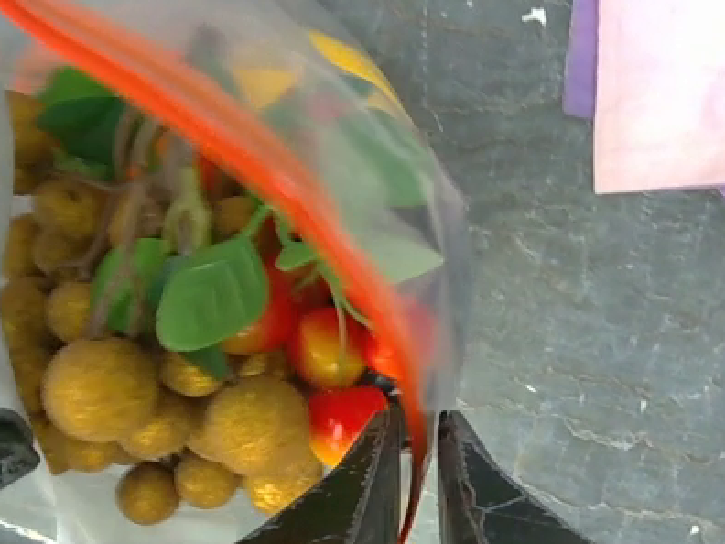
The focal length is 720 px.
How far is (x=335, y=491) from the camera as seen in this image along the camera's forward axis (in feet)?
0.319

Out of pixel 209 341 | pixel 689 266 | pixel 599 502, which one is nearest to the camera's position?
pixel 209 341

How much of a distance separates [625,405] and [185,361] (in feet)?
0.810

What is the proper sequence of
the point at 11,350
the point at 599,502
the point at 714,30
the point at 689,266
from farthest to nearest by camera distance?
the point at 599,502 > the point at 689,266 > the point at 714,30 > the point at 11,350

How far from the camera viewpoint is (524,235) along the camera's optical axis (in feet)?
1.137

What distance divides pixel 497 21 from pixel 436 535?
10.30 inches

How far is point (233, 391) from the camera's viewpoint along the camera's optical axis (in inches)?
7.84

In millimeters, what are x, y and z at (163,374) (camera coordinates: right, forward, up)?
(-54, 199, -28)

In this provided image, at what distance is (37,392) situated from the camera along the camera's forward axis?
20.6 cm

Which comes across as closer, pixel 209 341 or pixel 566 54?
pixel 209 341

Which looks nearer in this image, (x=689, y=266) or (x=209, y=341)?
(x=209, y=341)

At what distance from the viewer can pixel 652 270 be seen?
343 mm

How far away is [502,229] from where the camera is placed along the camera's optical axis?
0.347 metres

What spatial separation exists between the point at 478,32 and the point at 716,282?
16.7cm

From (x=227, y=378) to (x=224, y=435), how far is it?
0.052 ft

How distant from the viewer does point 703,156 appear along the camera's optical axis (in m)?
0.327

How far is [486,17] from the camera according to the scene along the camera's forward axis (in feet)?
1.095

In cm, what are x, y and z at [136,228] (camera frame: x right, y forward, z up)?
(-6.1, 20.3, 1.2)

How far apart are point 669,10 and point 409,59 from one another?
119mm

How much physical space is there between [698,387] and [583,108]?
0.152 m

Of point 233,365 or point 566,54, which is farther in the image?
point 566,54

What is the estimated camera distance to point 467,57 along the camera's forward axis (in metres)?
0.337

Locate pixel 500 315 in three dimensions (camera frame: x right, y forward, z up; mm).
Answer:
(69, 354, -22)
